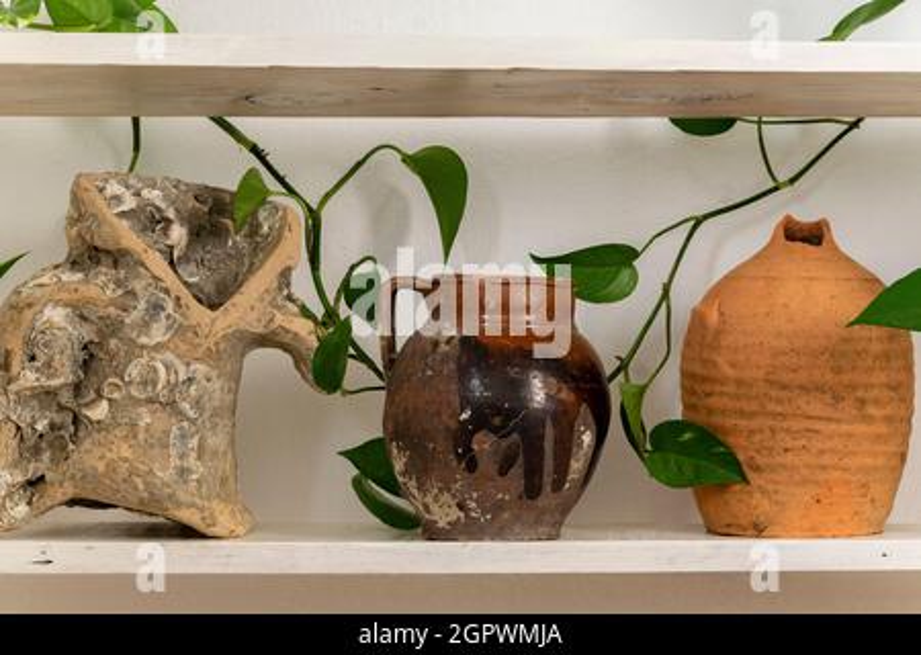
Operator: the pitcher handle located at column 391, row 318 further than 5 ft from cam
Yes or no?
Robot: Yes.
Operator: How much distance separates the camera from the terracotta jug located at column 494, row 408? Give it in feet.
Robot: Roughly 6.2 ft.
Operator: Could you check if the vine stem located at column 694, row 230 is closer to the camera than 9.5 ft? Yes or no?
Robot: Yes.
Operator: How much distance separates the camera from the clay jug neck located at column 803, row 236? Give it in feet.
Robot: Roughly 6.6 ft.
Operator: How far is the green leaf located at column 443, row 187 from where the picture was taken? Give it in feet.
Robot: Roughly 6.6 ft.
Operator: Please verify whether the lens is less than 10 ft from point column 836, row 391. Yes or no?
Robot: Yes.
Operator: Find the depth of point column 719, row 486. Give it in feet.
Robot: Roughly 6.5 ft.
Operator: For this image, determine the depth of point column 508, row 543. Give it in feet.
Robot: Roughly 6.2 ft.
